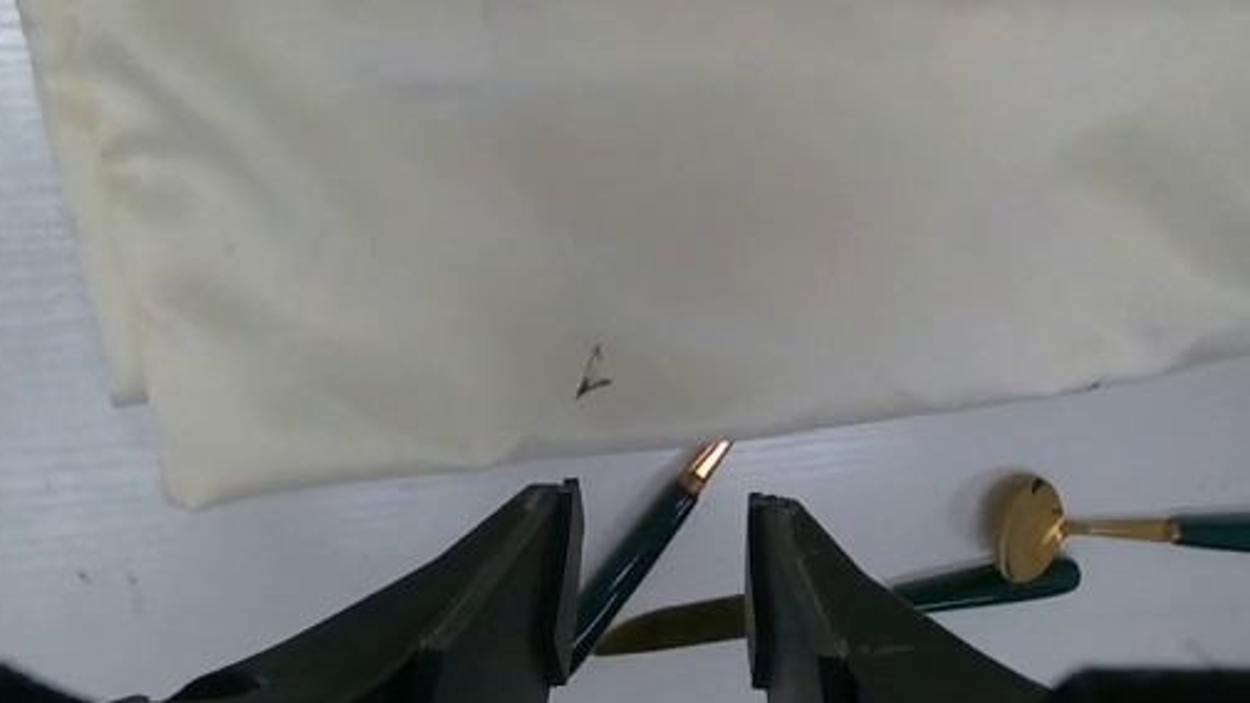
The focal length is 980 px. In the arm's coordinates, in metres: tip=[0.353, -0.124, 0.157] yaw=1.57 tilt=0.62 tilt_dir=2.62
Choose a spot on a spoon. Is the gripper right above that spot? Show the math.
Spoon: pixel (1142, 526)
Where the gripper would land: (509, 304)
Offset right in the image ~ 0.252 m
Offset up in the image ~ -0.114 m
Image right, in the arm's axes = (cos(yaw), sin(yaw)) = (cos(1.57), sin(1.57)) = (0.001, 1.000)
Image up, in the arm's axes = (-sin(yaw), cos(yaw)) = (-1.000, 0.001)
Move = offset right * image right + offset up * image up = 0.252 * (0.001, 1.000) + (-0.114) * (-1.000, 0.001) = (0.114, 0.252) m
Goal = tip + move = (0.353, -0.124) + (0.114, 0.252) = (0.467, 0.128) m
Distance to move = sqrt(0.114**2 + 0.252**2) = 0.277 m
Lined up (within 0.02 m)? 0.277 >= 0.02, so no
